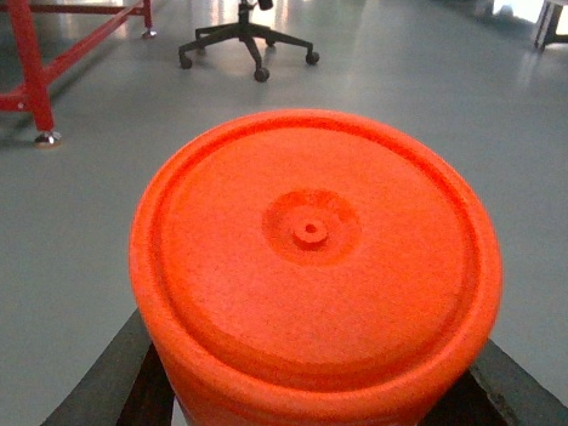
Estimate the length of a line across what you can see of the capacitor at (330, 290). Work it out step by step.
Actual size ≈ 4.7 cm
Opposite edges: (132, 290), (501, 290)
Apparent size = 501 - 132 = 369 px
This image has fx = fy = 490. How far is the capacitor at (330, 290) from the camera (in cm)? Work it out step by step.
Distance from the camera = focal length · actual size / apparent size = 490 · 4.7 / 369 = 6.2 cm
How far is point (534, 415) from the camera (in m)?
0.063
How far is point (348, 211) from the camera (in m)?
0.067
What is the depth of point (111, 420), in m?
0.064
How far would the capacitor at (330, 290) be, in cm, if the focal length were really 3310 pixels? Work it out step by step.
Distance from the camera = focal length · actual size / apparent size = 3310 · 4.7 / 369 = 42.2 cm
